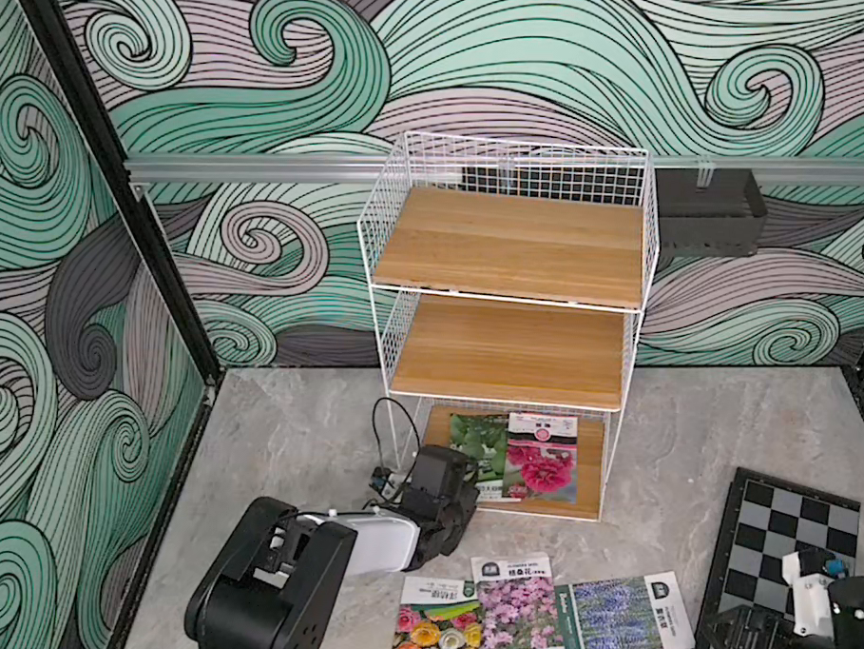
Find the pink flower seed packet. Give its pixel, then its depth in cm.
(528, 619), 92.9 cm
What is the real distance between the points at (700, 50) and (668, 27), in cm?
5.1
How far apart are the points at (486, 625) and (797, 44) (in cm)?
84.0
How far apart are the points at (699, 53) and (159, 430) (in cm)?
96.3
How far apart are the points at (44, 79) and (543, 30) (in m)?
0.611
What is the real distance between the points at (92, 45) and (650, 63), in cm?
69.9
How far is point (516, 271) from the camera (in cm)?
75.6
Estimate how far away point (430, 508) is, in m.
0.814
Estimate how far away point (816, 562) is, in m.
0.721
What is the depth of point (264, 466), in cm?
110.7
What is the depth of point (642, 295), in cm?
72.6
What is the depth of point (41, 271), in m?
0.839
